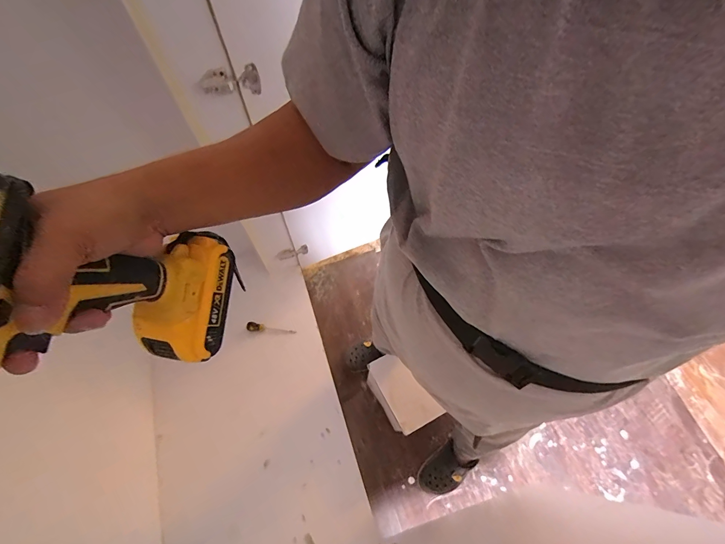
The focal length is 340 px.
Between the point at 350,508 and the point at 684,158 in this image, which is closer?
the point at 684,158

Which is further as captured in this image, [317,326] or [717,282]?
[317,326]

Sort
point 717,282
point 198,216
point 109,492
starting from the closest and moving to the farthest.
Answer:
point 717,282, point 198,216, point 109,492

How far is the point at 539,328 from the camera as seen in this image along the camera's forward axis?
0.800 ft

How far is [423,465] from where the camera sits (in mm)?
1115

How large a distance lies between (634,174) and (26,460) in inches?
50.39

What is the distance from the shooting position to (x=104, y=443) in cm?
94.3

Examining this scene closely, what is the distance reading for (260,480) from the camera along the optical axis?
1.05m

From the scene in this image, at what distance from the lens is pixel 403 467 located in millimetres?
1104

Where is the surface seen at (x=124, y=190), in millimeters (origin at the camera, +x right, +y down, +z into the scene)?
(-181, -62, 263)

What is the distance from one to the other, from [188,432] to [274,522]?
37.0 cm

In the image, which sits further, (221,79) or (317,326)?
(317,326)

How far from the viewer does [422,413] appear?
3.072 feet

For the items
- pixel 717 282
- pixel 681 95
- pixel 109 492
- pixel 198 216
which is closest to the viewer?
pixel 681 95

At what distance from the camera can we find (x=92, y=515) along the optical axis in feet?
2.97

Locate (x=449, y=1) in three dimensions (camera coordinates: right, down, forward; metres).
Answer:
(0.043, -0.134, 0.170)

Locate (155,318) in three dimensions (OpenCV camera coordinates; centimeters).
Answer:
(-17.4, 3.9, 29.0)

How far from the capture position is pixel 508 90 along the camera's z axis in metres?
0.18

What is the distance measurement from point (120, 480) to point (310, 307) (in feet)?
2.42

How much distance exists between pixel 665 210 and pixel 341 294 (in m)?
1.23

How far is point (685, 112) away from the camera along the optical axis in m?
0.15

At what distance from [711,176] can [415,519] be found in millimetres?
1181

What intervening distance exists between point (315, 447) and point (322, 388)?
0.593 feet
